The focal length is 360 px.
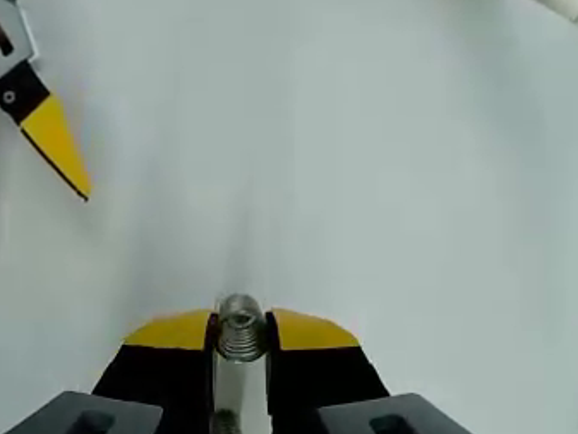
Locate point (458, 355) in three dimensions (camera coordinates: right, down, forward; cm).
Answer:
(12.0, 9.9, 22.1)

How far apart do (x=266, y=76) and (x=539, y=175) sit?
26.2cm

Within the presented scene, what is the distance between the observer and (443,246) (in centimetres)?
23.8

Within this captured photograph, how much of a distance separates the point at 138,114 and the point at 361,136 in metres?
0.150

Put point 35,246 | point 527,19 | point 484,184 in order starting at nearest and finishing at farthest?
1. point 35,246
2. point 484,184
3. point 527,19

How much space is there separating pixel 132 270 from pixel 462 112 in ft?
0.892

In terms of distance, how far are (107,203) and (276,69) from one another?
14.7 centimetres

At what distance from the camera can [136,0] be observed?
0.763ft

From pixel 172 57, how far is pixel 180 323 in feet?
0.641

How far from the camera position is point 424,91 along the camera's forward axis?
0.878 ft

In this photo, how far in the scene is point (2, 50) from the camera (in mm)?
114

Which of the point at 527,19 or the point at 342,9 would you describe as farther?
the point at 527,19

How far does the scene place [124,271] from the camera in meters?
0.188

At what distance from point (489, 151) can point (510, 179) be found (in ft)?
0.100

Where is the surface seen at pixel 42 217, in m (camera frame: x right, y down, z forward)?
(-0.146, 0.005, 0.182)

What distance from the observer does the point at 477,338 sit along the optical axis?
228 mm

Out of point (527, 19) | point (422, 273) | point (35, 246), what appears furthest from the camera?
point (527, 19)

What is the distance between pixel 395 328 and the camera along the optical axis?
216 mm

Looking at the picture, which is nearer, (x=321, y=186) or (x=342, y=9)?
(x=321, y=186)

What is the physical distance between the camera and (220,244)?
20.5cm

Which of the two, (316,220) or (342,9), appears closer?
(316,220)

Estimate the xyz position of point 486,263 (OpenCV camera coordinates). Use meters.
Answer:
(0.148, 0.039, 0.243)

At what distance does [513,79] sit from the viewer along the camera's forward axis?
11.90 inches
